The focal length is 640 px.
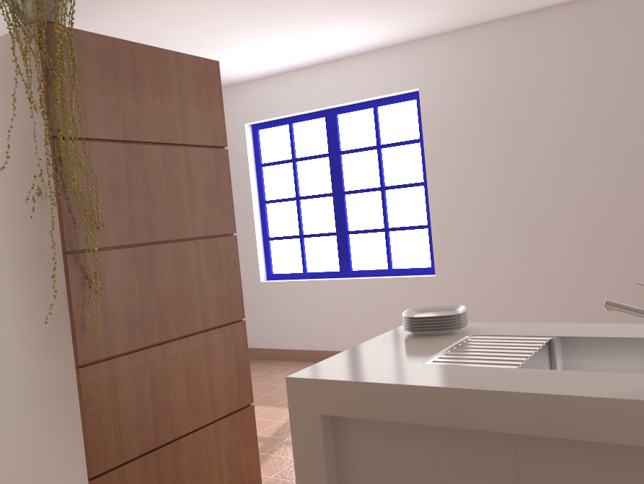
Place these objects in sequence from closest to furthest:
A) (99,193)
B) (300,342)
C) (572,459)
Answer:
(572,459)
(99,193)
(300,342)

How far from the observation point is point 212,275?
2838 millimetres

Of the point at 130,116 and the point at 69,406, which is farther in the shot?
the point at 130,116

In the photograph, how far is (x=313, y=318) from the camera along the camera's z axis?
5.54 metres

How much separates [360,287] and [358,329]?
1.16ft

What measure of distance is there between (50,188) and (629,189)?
3.46 metres

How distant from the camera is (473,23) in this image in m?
4.49

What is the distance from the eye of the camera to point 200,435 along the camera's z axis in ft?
8.93

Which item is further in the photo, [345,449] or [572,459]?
[345,449]

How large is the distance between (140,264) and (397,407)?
130 centimetres

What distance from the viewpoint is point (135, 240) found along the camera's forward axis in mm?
2495

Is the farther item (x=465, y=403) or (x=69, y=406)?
(x=69, y=406)

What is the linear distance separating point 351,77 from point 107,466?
366 centimetres

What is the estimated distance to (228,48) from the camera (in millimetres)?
4563

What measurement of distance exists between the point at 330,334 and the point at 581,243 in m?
2.20

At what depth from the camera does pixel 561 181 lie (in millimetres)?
4317

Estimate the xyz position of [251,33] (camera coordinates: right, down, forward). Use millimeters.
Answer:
(-469, -1383, 4265)

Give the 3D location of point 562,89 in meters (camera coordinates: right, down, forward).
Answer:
(1.62, -1.02, 4.26)

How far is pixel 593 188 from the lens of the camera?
4210 millimetres

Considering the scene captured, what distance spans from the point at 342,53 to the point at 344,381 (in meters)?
3.76

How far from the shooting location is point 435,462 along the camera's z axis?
1633mm

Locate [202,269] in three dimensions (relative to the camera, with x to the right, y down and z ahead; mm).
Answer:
(-519, 117, 2790)

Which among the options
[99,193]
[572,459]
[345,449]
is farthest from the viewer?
[99,193]
